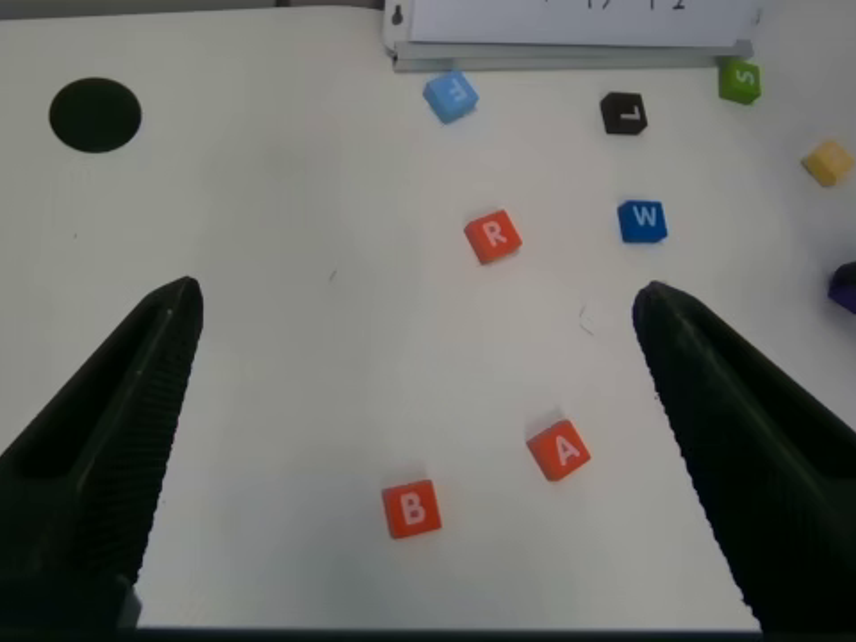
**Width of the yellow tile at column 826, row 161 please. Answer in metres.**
The yellow tile at column 826, row 161 has a width of 0.036 m.

